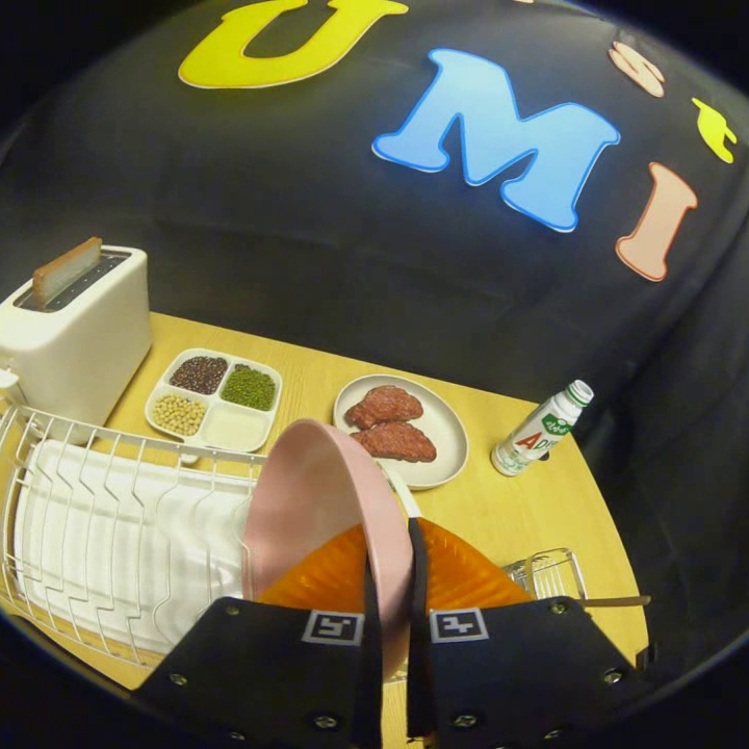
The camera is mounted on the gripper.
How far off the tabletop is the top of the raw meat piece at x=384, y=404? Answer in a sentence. Measured up from the tabletop, the highest point of the raw meat piece at x=384, y=404 is at 1.2 inches.
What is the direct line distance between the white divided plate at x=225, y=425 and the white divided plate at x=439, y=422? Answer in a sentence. A straight line from the white divided plate at x=225, y=425 to the white divided plate at x=439, y=422 would be 12.5 inches long.
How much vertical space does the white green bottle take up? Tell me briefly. The white green bottle stands 7.7 inches high.
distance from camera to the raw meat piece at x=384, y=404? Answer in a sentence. The raw meat piece at x=384, y=404 is at a depth of 19.6 inches.
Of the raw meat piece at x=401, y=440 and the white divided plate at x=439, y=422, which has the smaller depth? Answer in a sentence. Measured from the camera, the closer of the raw meat piece at x=401, y=440 and the white divided plate at x=439, y=422 is the raw meat piece.
